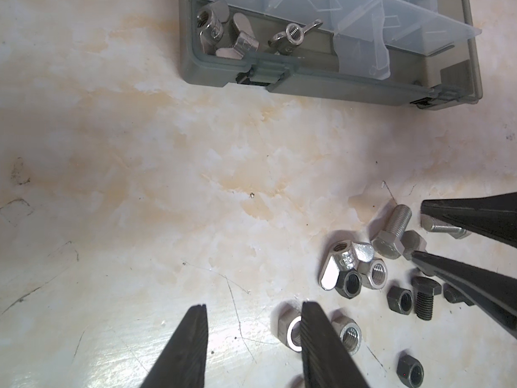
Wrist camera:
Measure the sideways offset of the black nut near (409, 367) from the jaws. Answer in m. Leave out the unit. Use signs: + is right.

0.14

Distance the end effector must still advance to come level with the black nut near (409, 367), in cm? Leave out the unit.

9

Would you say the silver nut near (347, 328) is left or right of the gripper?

right

